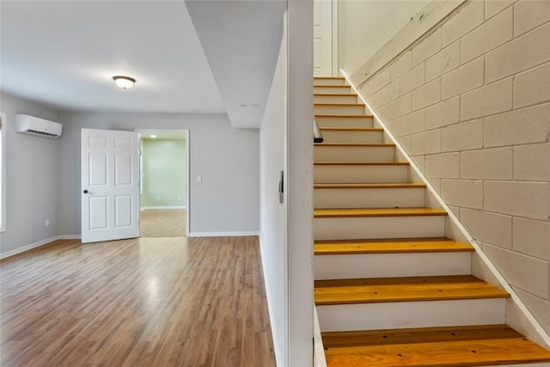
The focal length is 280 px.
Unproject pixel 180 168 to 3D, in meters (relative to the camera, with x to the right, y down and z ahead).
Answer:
(-3.28, -0.53, 9.67)

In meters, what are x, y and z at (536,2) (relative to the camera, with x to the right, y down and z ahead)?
(1.16, -0.80, 1.24)

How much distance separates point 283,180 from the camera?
141cm

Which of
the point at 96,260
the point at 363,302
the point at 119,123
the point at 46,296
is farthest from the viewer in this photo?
the point at 119,123

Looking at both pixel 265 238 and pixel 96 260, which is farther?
pixel 96 260

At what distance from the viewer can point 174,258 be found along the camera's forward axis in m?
4.07

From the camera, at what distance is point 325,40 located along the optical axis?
14.4 ft

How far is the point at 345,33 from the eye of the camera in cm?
412

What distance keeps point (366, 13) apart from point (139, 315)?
13.2 ft

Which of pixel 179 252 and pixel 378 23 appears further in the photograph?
pixel 179 252

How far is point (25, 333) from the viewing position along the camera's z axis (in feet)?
7.07

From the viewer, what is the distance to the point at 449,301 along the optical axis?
55.7 inches

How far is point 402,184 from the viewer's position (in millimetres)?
2191

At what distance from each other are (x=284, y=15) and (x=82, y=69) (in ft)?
9.67

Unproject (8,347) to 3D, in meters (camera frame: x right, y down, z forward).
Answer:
(-1.89, 1.16, 1.98)

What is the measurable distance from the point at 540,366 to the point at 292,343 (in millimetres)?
1033

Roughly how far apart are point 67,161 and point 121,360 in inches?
190

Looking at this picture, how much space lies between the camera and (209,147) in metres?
5.52

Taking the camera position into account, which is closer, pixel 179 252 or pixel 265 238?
pixel 265 238

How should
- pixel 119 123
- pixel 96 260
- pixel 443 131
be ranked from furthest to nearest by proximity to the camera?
pixel 119 123, pixel 96 260, pixel 443 131

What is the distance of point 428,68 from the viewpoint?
204cm

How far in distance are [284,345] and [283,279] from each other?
32 centimetres

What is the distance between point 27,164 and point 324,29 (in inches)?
206
